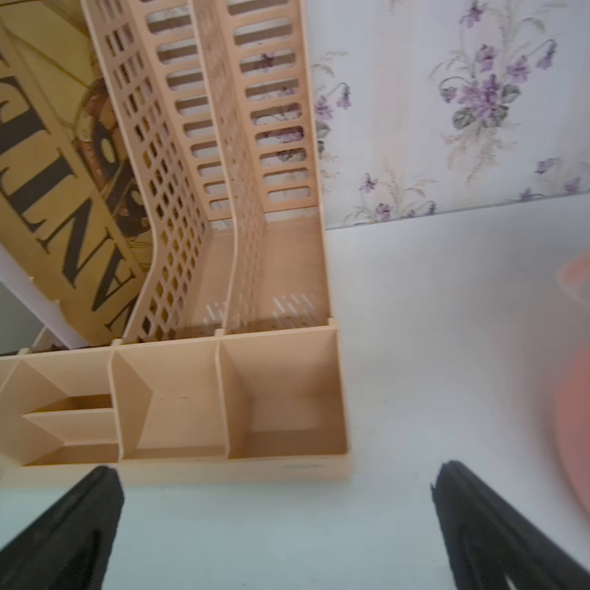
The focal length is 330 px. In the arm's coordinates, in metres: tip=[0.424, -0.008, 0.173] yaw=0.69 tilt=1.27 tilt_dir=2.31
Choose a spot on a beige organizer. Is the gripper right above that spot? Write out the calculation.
Beige organizer: pixel (221, 367)
Going straight down, the gripper lands at: (325, 574)
Error right in the picture ≈ -0.054 m
Error up in the picture ≈ 0.095 m
Picture right, in the arm's axes = (cos(yaw), sin(yaw)) = (cos(0.69), sin(0.69)) = (0.771, 0.637)
Picture up, in the arm's axes = (-sin(yaw), cos(yaw)) = (-0.637, 0.771)
Move = error right × picture right + error up × picture up = -0.054 × (0.771, 0.637) + 0.095 × (-0.637, 0.771) = (-0.102, 0.039) m
Target = tip + move = (0.424, -0.008) + (-0.102, 0.039) = (0.322, 0.031) m
Length of the move = √((-0.102)² + 0.039²) = 0.109 m
Lined up (within 0.02 m)? 0.109 ≥ 0.02, so no
